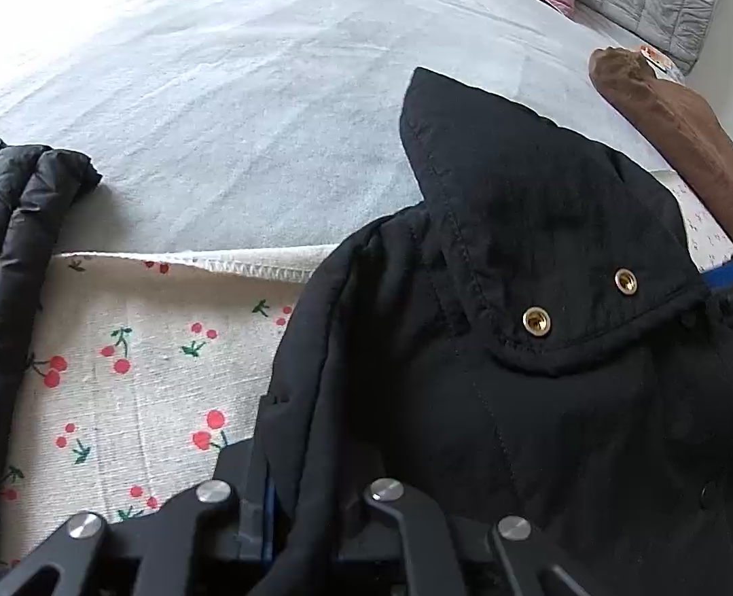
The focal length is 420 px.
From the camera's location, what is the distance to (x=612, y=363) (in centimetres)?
14.8

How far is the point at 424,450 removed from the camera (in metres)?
0.132

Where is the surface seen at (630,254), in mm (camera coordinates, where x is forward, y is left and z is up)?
(170, -126, 22)

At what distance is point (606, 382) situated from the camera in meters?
0.144

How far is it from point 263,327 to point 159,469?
64 mm

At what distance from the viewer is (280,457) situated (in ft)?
0.286

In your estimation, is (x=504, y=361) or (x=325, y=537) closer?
(x=325, y=537)

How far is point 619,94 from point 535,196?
436mm

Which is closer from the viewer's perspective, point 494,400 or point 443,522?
point 443,522

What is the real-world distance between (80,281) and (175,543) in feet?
0.411

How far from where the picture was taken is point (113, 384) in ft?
0.400

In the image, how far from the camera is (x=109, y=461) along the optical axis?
0.108 m

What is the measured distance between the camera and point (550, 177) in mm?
180

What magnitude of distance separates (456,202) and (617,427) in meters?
0.111

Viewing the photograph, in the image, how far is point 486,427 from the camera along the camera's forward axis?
5.37 inches

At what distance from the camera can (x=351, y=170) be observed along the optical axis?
215 mm

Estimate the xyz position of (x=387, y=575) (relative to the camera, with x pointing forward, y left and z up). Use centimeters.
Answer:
(6.6, -0.6, -5.1)

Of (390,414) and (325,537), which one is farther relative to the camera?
(390,414)

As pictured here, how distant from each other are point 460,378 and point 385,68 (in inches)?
10.32

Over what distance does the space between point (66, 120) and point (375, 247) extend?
188mm

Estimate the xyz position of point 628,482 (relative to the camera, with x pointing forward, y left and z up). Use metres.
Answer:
(0.132, -0.108, -0.070)
